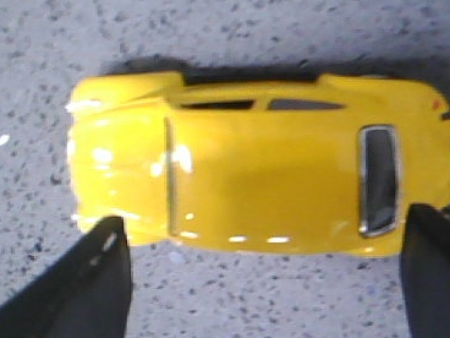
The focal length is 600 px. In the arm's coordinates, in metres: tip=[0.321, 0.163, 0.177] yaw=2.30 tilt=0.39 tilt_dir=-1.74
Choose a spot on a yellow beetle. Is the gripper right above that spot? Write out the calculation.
Yellow beetle: at (281, 167)
Spot straight below the gripper: (301, 226)
Offset right in the image: about -0.004 m
Offset up in the image: about 0.014 m
Image right, in the arm's axes = (cos(yaw), sin(yaw)) = (cos(2.30), sin(2.30)) = (-0.666, 0.746)
Image up, in the arm's axes = (-sin(yaw), cos(yaw)) = (-0.746, -0.666)
Move = offset right * image right + offset up * image up = -0.004 * (-0.666, 0.746) + 0.014 * (-0.746, -0.666) = (-0.008, -0.012) m
Target = tip + move = (0.321, 0.163) + (-0.008, -0.012) = (0.313, 0.151) m
Length of the move = sqrt((-0.008)^2 + (-0.012)^2) = 0.014 m
Lined up (within 0.02 m)? 0.014 < 0.02, so yes
